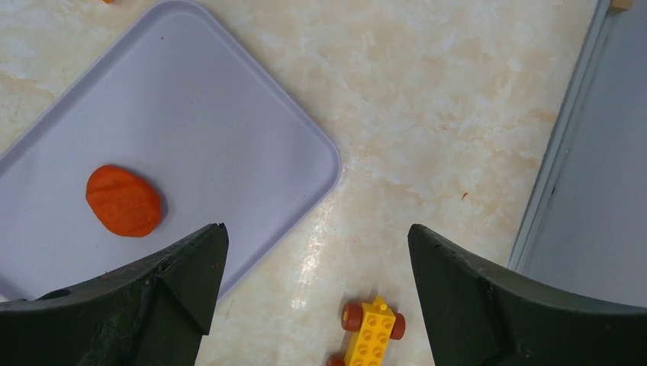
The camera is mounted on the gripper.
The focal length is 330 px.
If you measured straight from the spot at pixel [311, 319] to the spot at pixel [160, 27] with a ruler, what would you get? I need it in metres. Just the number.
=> 0.315
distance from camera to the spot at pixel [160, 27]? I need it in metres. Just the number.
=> 0.286
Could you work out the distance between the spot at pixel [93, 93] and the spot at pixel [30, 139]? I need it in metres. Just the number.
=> 0.067
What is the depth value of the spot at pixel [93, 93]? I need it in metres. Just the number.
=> 0.286
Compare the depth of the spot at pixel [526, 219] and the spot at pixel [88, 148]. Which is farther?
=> spot at pixel [526, 219]
